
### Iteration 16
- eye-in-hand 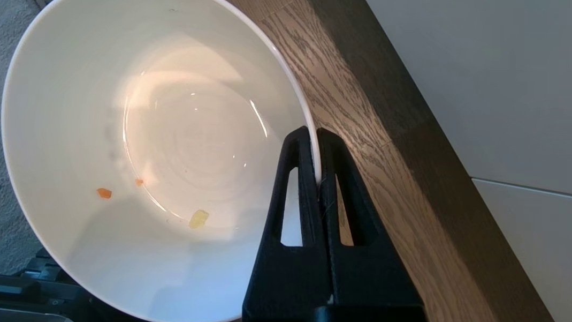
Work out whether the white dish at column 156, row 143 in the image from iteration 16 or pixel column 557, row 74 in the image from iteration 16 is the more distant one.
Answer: pixel column 557, row 74 in the image from iteration 16

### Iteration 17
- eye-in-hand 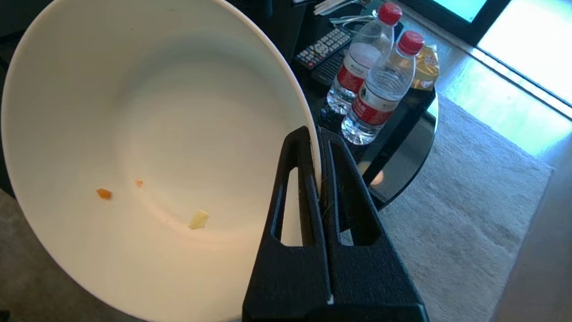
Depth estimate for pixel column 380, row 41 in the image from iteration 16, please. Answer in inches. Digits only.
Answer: 24.9
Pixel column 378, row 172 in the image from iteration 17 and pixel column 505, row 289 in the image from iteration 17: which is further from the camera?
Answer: pixel column 505, row 289 in the image from iteration 17

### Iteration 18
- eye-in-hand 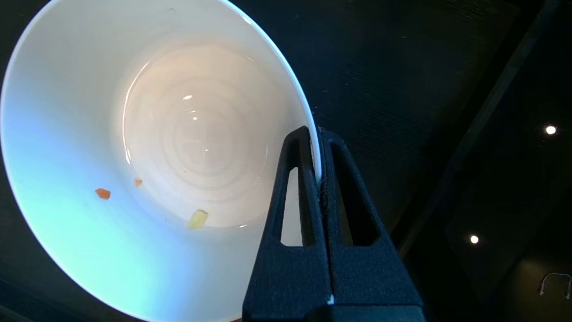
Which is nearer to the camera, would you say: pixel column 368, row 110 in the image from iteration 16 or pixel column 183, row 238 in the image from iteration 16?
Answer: pixel column 183, row 238 in the image from iteration 16
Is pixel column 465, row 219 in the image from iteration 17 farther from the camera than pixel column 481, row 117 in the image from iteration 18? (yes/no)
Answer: Yes.
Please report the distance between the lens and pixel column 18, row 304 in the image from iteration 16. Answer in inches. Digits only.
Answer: 15.1
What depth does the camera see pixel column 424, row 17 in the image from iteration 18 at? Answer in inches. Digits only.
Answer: 5.6
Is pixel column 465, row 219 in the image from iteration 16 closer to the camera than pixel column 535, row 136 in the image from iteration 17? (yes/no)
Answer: Yes.
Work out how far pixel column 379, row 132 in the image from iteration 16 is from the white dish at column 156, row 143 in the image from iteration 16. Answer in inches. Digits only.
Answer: 20.4
